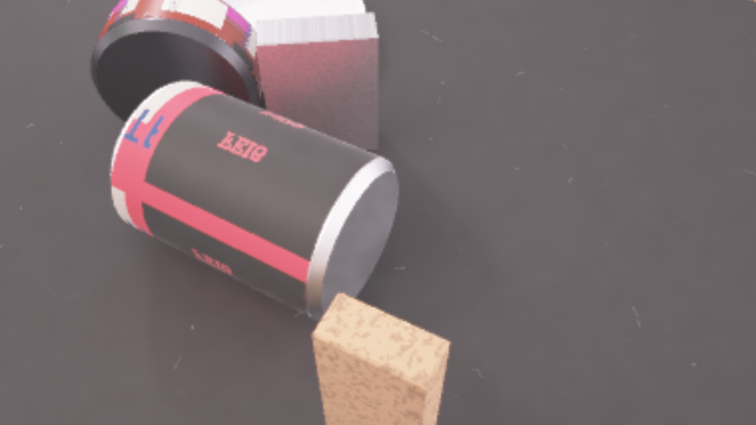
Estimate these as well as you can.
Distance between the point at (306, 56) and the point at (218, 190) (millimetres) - 87 mm
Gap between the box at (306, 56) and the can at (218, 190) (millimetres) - 13 mm
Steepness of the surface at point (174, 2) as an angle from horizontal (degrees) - 8 degrees
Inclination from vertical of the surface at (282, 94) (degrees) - 0 degrees
